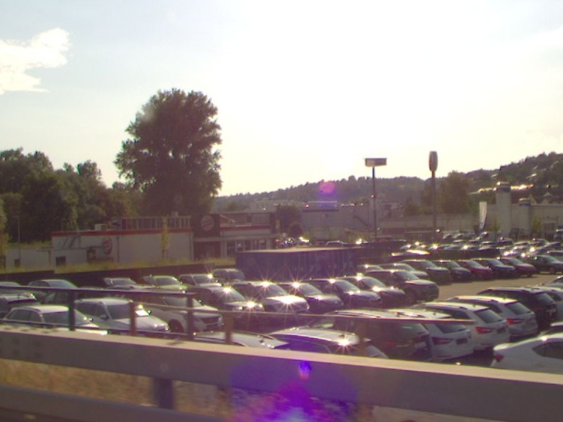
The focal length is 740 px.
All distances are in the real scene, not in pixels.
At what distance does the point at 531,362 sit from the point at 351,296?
16.6 m

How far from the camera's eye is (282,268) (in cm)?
4205

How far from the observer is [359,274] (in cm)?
4687

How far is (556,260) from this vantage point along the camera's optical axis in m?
65.8

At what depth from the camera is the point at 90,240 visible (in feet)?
261

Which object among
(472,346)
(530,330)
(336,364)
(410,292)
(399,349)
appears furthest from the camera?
(410,292)

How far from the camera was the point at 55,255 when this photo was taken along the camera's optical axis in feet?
243

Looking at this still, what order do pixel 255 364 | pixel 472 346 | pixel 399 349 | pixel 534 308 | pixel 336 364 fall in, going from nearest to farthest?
pixel 255 364, pixel 336 364, pixel 399 349, pixel 472 346, pixel 534 308

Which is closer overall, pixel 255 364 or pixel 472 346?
pixel 255 364

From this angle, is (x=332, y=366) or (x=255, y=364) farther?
(x=332, y=366)

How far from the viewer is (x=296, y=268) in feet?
137

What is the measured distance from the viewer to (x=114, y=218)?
8049 cm

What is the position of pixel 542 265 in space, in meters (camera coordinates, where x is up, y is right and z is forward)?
(-4.35, 21.66, 60.13)

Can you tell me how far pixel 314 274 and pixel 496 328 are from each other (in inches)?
836

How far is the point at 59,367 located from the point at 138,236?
2969 inches

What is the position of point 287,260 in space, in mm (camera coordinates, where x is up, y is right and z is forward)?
(-2694, 358, 41607)

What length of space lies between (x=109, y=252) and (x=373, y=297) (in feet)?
161

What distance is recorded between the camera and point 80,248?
75800 millimetres

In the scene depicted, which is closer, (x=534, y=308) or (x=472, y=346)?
(x=472, y=346)

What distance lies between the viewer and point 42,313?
2285 centimetres

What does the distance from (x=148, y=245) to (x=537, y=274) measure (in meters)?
40.0

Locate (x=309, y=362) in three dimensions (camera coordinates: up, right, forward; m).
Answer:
(-3.20, 0.62, 16.09)

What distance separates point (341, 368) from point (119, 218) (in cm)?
6668
